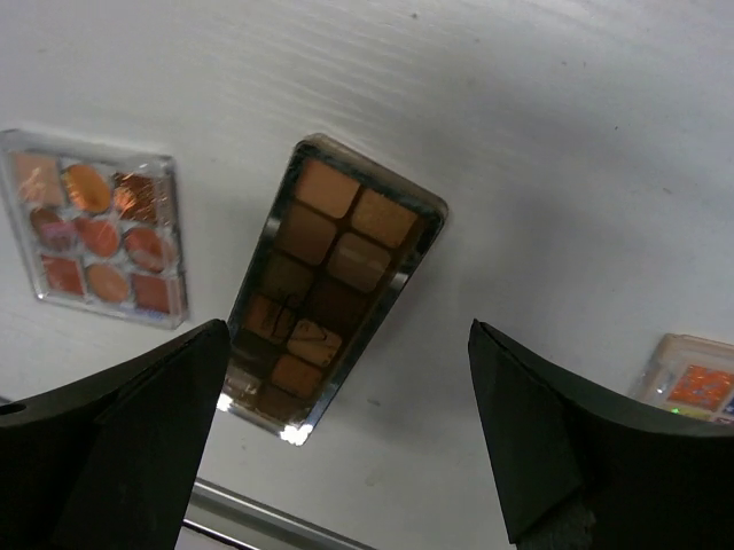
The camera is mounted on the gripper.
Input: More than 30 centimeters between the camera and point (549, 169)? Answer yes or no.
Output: No.
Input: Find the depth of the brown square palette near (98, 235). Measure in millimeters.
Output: 175
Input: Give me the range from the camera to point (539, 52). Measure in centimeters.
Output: 12.1
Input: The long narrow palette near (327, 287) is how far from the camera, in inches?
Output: 6.5
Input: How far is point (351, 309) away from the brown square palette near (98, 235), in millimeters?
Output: 105
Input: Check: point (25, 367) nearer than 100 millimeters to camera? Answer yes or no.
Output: No.
